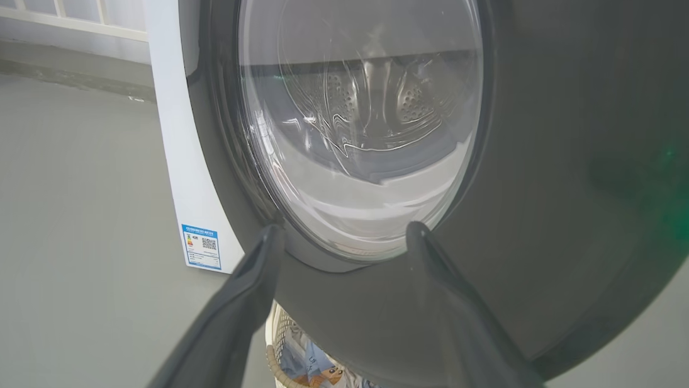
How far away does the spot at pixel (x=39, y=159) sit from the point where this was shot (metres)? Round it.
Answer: approx. 0.84 metres
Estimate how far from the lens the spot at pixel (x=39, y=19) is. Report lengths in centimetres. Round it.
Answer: approx. 102 centimetres
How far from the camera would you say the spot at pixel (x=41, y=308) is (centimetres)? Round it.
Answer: approx. 53 centimetres
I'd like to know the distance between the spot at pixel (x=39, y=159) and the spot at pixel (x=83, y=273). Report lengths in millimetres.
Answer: approx. 491 millimetres
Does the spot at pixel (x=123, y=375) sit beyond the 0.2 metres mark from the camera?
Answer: yep
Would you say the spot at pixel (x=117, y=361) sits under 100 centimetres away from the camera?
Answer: yep
